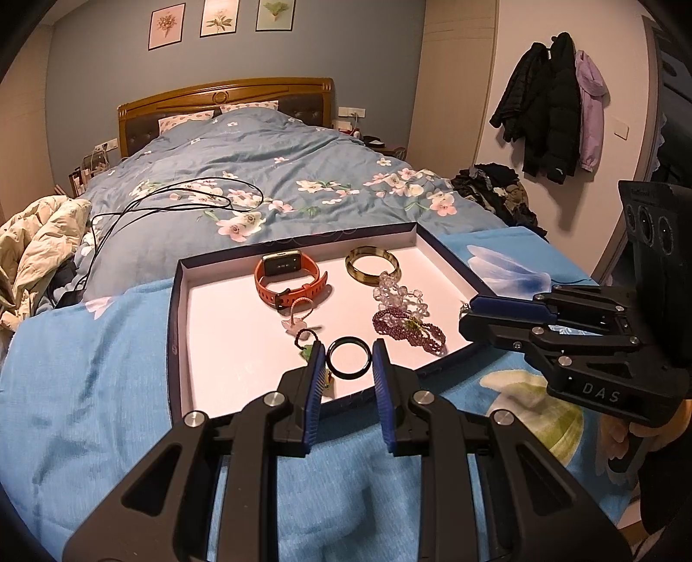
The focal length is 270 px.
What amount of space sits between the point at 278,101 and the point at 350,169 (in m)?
1.31

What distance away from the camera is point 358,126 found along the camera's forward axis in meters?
2.16

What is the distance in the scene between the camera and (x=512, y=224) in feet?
4.33

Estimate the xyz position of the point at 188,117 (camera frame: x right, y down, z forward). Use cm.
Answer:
(-115.7, -118.0, 140.8)

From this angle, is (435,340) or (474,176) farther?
(474,176)

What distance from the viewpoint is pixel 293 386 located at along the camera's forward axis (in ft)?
0.29

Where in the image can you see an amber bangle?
[373, 265]

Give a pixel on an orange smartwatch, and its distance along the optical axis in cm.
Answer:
(287, 276), 28.0 cm

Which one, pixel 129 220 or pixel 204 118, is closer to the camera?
pixel 129 220

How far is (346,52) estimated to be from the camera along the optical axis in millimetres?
1654

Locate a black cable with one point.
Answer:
(181, 200)

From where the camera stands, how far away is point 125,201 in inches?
19.97

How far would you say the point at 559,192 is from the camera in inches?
44.75

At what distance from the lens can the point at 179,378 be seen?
0.508ft

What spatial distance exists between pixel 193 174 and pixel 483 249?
0.82 metres

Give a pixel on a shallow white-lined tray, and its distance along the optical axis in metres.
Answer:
(225,328), 0.219 metres

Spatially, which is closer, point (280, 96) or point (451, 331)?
point (451, 331)

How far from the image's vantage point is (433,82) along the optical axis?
1818 mm

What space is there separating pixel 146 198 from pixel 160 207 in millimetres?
86

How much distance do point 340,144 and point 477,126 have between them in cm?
120.9

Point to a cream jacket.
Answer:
(39, 241)

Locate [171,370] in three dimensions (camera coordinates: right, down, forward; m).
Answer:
(-0.124, 0.064, 0.150)

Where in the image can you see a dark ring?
(348, 357)
